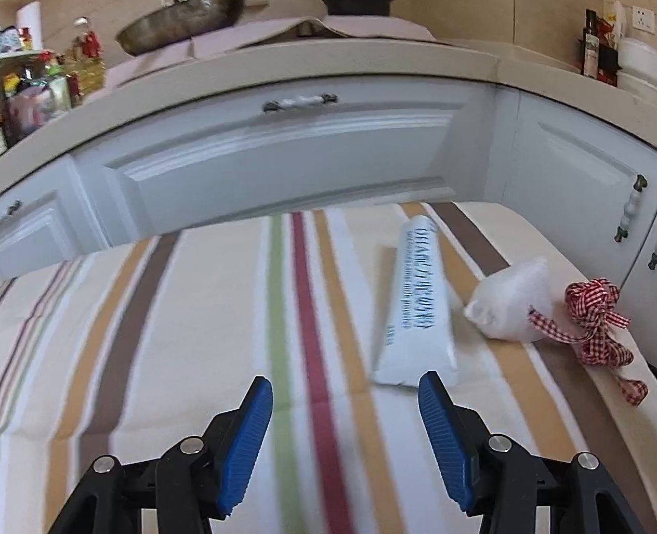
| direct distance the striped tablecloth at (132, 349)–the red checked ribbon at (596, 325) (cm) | 31.5 |
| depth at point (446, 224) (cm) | 28.7 |
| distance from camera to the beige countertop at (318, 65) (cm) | 43.1 |
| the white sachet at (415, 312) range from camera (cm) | 17.9 |
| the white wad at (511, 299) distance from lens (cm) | 15.9 |
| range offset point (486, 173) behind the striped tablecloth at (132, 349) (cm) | 47.4 |
